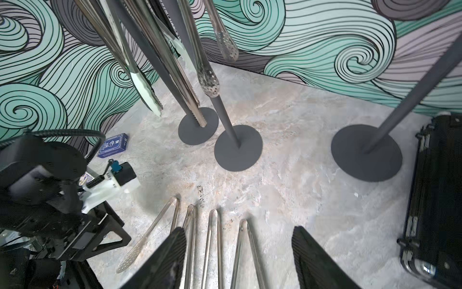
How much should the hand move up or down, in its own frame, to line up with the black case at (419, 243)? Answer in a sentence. The black case at (419, 243) is 0.158 m down.
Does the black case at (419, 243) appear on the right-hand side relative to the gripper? yep
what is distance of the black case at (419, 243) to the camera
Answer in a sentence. I'd say 0.255 m.
